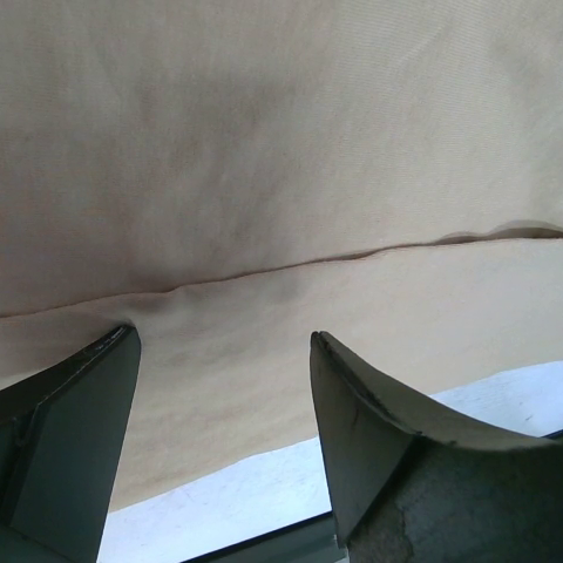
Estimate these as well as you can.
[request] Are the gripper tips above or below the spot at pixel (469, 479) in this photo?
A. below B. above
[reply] B
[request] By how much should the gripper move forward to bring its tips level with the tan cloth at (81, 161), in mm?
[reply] 9 mm
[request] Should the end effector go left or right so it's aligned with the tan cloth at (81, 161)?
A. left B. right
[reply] A
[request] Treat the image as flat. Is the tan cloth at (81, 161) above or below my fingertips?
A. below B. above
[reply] B
